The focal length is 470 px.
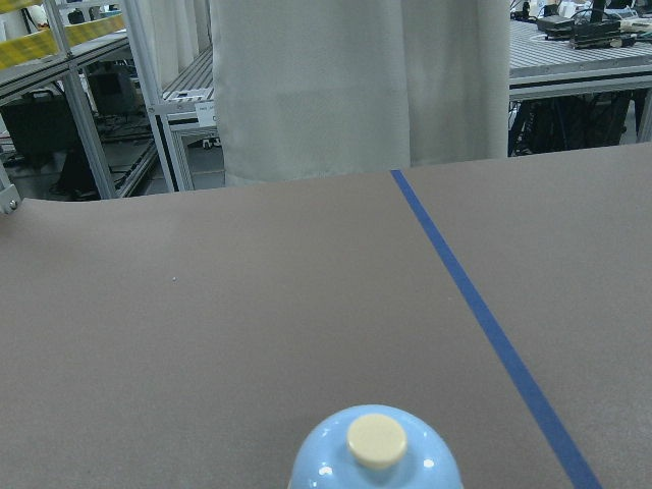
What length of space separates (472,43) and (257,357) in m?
0.878

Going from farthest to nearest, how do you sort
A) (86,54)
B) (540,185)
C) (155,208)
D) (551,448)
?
1. (86,54)
2. (155,208)
3. (540,185)
4. (551,448)

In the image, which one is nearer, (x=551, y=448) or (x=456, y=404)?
(x=551, y=448)

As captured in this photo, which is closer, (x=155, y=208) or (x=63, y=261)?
(x=63, y=261)

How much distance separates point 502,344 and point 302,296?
12.7 centimetres

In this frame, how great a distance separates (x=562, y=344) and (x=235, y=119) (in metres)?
0.873

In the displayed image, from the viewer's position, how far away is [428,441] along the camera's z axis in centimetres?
16.6

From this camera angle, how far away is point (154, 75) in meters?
0.990

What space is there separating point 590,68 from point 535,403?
1054mm

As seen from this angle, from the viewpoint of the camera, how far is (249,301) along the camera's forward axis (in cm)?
31.6

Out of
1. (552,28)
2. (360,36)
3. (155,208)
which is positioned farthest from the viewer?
(552,28)

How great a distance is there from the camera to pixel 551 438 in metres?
0.204

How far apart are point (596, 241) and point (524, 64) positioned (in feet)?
2.844

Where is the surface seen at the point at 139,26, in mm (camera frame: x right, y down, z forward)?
(-374, -439, 944)

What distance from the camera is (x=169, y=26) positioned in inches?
49.09

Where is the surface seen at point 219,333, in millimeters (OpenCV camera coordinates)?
(-65, 53, 289)

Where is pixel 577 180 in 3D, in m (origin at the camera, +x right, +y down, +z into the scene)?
(0.229, -0.060, 0.430)

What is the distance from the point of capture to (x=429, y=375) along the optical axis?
243 mm

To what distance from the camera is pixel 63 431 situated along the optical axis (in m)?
0.233

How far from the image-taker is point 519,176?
0.448 metres

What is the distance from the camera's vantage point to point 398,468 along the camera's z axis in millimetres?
153

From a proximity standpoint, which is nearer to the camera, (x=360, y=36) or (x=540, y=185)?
(x=540, y=185)

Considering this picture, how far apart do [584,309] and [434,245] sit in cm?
11.3
